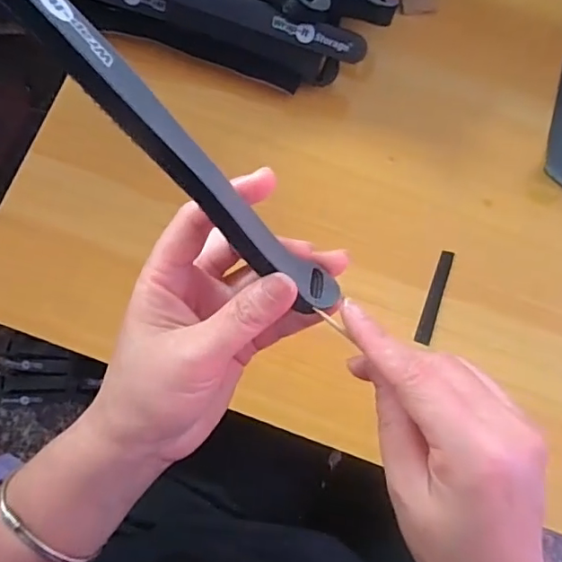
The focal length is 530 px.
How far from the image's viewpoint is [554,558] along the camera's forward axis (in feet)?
2.760

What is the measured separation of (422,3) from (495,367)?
0.306m

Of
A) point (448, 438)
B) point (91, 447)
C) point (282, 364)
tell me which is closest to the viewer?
point (448, 438)

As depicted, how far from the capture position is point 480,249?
39.9 centimetres

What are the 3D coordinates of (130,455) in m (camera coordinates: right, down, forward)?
(-0.066, 0.076, 0.236)

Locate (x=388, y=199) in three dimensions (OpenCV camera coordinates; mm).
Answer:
(85, -65, 412)

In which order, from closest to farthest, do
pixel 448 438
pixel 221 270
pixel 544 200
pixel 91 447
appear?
pixel 448 438 → pixel 91 447 → pixel 221 270 → pixel 544 200

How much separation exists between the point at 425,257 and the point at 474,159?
97mm

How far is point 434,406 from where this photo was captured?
210mm

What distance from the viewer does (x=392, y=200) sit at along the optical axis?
41.1 cm

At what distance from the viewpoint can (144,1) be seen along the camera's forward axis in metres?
0.381

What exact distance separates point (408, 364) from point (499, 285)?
21.9 centimetres

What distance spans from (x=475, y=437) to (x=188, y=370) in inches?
4.58

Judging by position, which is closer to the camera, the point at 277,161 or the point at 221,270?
the point at 221,270

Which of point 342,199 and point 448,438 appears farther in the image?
point 342,199

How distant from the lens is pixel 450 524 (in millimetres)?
213

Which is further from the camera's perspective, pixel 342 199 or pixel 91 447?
pixel 342 199

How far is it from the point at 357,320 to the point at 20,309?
259 millimetres

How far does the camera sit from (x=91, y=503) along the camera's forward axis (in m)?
0.244

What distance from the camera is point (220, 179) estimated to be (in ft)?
0.712

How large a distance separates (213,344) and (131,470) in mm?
73

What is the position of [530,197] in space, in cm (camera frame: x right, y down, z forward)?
(19.5, -6.6, 40.9)

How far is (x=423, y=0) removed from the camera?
43.7 centimetres
